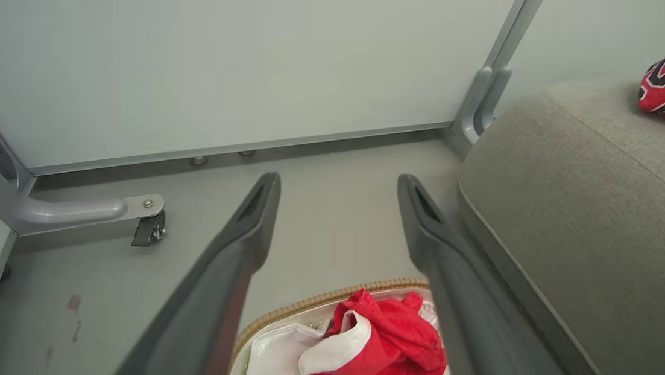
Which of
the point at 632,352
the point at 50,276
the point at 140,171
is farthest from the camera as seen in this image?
the point at 140,171

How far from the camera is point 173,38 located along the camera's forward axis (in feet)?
1.382

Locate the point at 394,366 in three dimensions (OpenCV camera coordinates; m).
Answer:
(0.073, 0.208, 0.353)

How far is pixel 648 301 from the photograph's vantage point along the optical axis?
0.308 meters

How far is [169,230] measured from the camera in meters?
0.547

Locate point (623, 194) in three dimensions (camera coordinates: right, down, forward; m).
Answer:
(0.335, 0.009, 0.328)

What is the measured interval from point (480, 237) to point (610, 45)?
0.743m

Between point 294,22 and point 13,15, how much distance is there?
0.377 metres

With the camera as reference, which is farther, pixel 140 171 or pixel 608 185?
pixel 140 171

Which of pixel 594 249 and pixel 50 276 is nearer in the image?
pixel 594 249

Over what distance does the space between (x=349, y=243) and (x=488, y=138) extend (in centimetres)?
31.5

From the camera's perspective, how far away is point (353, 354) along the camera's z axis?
0.298 m

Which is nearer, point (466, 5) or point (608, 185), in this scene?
point (608, 185)

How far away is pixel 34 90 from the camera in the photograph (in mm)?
406

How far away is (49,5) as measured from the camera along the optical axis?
339 millimetres

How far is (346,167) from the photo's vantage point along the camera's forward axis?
28.55 inches

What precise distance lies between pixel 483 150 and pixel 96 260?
2.259 feet

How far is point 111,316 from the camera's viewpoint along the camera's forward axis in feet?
1.450

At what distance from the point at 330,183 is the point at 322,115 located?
0.520 feet

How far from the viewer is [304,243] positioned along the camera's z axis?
22.47 inches

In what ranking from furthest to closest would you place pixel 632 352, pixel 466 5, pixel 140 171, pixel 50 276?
pixel 140 171 → pixel 466 5 → pixel 50 276 → pixel 632 352

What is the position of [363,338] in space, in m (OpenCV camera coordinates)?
(0.031, 0.150, 0.303)

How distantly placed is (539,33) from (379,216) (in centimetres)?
57.6
